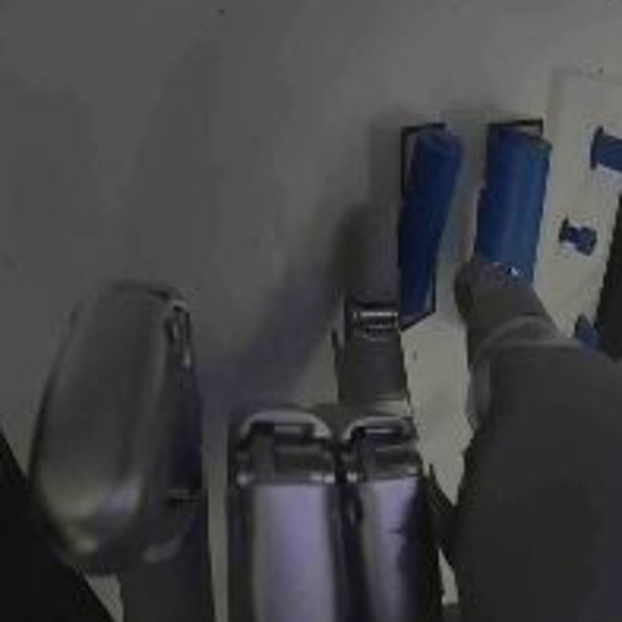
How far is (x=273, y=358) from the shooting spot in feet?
0.439

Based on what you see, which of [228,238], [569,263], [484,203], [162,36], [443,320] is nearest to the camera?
[162,36]

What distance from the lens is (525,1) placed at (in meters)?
0.153

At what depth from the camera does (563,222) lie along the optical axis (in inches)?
8.47

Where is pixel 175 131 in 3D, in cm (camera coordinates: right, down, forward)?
(-3.3, -3.4, 9.8)

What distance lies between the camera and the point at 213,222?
0.363 ft

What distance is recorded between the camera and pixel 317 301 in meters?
0.137

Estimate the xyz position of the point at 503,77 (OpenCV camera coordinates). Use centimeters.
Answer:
(7.6, -8.2, 15.8)

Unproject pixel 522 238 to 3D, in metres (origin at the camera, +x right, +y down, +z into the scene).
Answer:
(0.078, -0.023, 0.144)

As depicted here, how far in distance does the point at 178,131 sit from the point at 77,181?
0.025m

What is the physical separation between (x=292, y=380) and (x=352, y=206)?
0.049 metres

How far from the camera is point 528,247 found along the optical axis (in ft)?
0.483

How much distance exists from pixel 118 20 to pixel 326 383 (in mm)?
108

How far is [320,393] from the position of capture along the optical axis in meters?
0.150

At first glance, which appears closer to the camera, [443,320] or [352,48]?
[352,48]

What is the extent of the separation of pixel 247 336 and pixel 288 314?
0.014 meters

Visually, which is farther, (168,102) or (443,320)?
(443,320)

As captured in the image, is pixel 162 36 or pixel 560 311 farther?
pixel 560 311

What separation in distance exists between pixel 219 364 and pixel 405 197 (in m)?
0.069

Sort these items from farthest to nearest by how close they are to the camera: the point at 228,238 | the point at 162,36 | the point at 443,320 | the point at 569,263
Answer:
the point at 569,263 → the point at 443,320 → the point at 228,238 → the point at 162,36

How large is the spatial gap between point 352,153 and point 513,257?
0.228 ft

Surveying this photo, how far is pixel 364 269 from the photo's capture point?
5.73 inches

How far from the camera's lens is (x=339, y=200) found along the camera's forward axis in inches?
5.18
